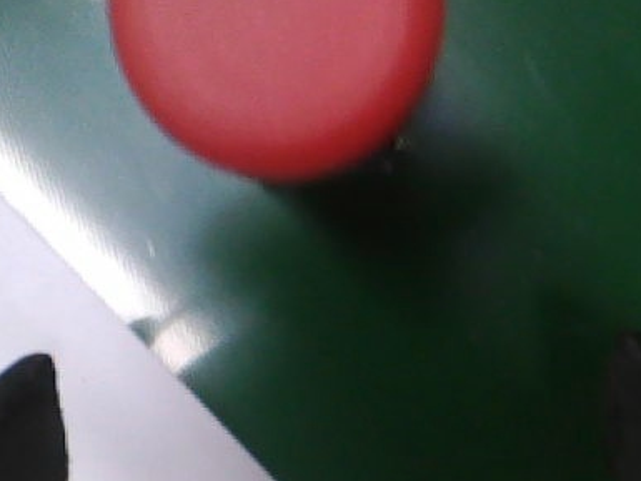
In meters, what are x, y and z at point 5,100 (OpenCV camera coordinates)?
(-0.063, -0.028, 0.164)

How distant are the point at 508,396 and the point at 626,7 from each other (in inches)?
3.16

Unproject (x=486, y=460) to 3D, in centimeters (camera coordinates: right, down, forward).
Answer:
(3.3, 4.4, 16.6)

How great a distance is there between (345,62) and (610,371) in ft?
0.223

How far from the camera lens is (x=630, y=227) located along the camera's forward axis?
0.161 m

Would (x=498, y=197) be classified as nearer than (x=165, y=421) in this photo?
Yes

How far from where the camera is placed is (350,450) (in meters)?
0.168

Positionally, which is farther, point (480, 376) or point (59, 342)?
point (59, 342)

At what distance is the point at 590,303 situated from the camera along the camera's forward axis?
0.162 meters

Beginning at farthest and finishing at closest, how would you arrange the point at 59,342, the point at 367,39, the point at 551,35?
the point at 59,342 > the point at 551,35 > the point at 367,39

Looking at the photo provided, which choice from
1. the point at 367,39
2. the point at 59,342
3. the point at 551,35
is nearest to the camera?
the point at 367,39

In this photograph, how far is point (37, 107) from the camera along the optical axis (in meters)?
0.164

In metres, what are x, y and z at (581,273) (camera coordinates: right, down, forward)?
(0.052, 0.007, 0.162)

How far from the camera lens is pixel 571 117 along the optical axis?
159 mm

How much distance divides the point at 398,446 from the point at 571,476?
0.035 metres

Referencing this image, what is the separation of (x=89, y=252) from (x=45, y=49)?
0.137ft

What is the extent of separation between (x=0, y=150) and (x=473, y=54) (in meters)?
0.097

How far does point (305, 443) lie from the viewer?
6.64 inches

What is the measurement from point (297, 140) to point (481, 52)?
95 millimetres

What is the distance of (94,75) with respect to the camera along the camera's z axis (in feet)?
0.536

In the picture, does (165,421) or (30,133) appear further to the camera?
(165,421)

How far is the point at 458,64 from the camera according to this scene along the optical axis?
15.9 cm

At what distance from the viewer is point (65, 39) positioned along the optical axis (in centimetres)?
16.3
